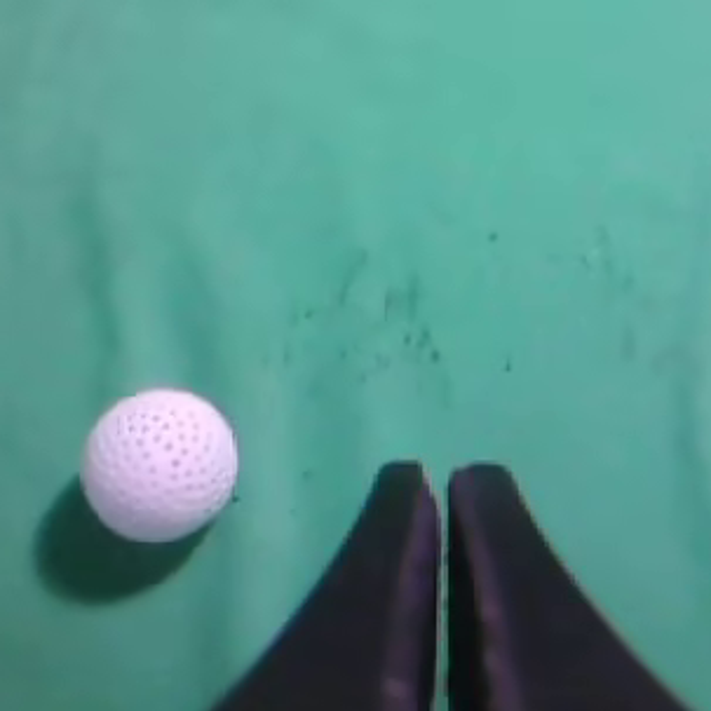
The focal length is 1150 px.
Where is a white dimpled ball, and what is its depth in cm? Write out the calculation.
Position in the image: (163, 456)
Endpoints: (83, 465), (235, 465)
Size in the image = 235 - 83 = 152 px
Actual size ≈ 3.8 cm
Depth = focal length * actual size / size in the image = 1150 * 3.8 / 152 = 28.8 cm
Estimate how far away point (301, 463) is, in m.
0.328
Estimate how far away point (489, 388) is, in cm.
33.5
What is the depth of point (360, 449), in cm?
32.9
